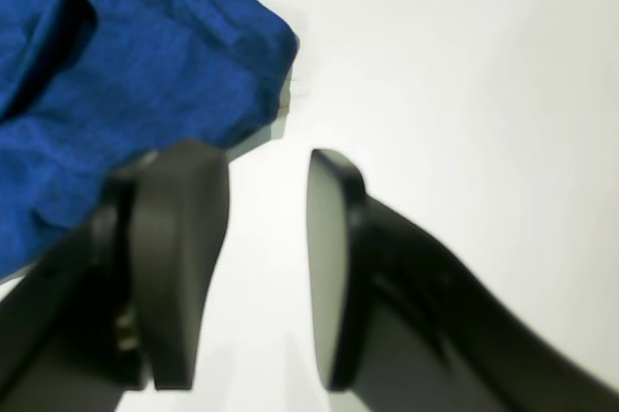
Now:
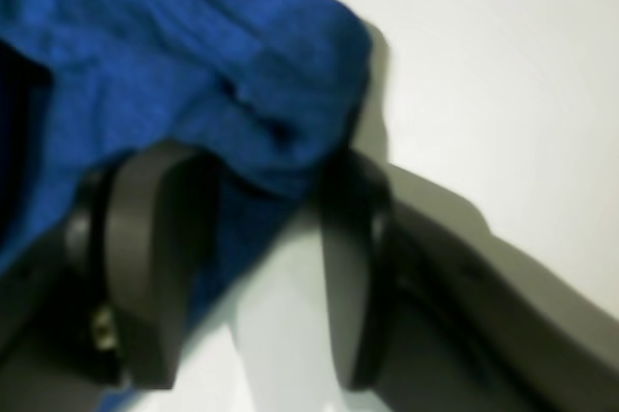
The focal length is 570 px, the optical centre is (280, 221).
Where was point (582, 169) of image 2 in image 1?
[407, 103]
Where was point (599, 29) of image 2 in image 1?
[428, 36]
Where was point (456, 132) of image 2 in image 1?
[349, 77]
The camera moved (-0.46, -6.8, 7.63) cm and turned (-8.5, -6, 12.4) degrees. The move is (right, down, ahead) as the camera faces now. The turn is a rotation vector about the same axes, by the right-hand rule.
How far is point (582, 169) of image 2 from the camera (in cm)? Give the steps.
Same point in image 1: (407, 103)
Lens distortion: small
With the camera's turn undone = (407, 103) rotated by (8.5, 6, -12.4) degrees = (438, -27)
Disparity in y = -27 - 169 = -196 px
Pixels from centre = -27 - 221 = -248 px
Depth = (focal length × move down - pixels from centre × move ahead) / disparity = (570 × (-6.8) - (-248) × 7.63) / (-196) = (-3876 - (-1892.24)) / (-196) = -1983.76 / (-196) = 10.1 cm
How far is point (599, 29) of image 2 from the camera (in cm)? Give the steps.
Same point in image 1: (428, 36)
Lens distortion: small
With the camera's turn undone = (428, 36) rotated by (8.5, 6, -12.4) degrees = (448, -108)
Disparity in x = 448 - 599 = -151 px
Pixels from centre = 448 - 280 = 168 px
Depth = (focal length × move right - pixels from centre × move ahead) / disparity = (570 × (-0.46) - 168 × 7.63) / (-151) = (-262.2 - 1281.84) / (-151) = -1544.04 / (-151) = 10.2 cm
